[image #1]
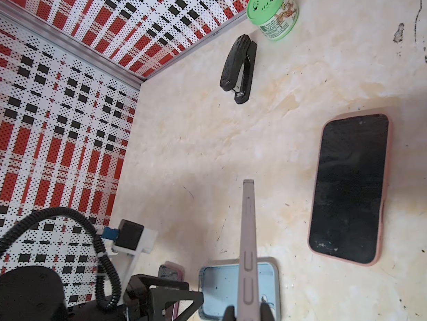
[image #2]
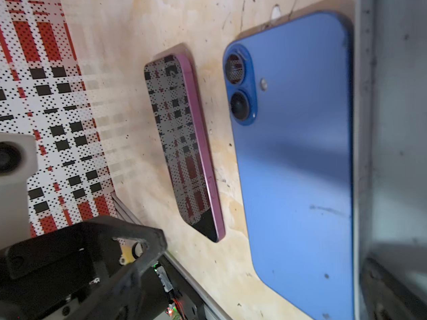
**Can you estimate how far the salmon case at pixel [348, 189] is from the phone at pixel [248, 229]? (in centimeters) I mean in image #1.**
17.3

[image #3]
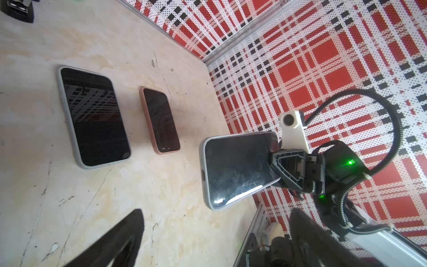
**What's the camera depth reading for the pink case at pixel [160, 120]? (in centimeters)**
34.7

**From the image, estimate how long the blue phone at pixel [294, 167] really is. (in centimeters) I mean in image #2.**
14.5

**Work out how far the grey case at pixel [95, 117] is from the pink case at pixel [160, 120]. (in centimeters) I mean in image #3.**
12.9

